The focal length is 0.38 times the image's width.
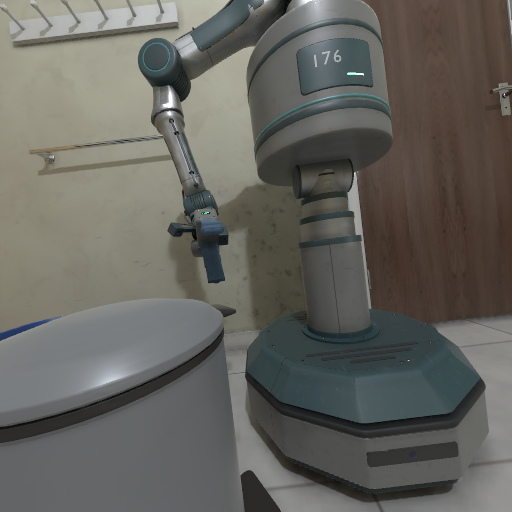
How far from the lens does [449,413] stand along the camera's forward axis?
339 mm

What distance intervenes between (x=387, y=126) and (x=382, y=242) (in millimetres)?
669

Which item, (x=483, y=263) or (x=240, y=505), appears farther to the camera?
(x=483, y=263)

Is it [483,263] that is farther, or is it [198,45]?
[483,263]

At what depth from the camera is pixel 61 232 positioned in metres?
0.98

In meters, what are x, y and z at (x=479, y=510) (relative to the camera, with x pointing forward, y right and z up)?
(0.327, 0.343, -0.391)

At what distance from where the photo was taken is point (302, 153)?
0.49 metres

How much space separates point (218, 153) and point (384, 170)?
77.6 cm

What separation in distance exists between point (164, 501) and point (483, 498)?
1.674 ft

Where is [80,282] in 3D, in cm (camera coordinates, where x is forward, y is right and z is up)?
(98.6, -81.1, -12.2)

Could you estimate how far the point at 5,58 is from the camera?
973mm

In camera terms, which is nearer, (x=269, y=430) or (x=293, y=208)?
(x=269, y=430)

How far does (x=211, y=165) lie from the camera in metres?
0.98

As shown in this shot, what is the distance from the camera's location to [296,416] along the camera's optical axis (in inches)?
14.89

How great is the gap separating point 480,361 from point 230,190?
1098mm

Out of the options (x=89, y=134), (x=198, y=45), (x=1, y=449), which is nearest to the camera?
(x=1, y=449)

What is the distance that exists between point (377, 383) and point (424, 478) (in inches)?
5.44

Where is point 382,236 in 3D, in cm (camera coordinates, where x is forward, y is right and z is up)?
(100.0, 59.3, 9.1)

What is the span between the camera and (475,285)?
100.3 centimetres

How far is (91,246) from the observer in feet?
3.23

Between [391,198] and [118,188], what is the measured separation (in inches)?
49.86

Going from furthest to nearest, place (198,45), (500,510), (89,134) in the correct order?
(89,134)
(198,45)
(500,510)

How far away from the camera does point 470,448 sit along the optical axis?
349 millimetres
